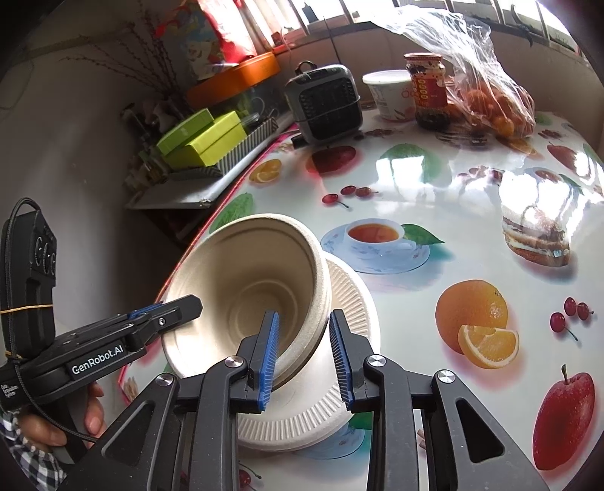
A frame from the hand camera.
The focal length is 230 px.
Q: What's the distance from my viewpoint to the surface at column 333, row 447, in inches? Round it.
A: 5
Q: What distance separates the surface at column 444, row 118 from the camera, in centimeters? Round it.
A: 28
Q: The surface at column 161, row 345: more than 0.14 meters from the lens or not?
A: Yes.
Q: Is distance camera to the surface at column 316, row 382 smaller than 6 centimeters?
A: No.
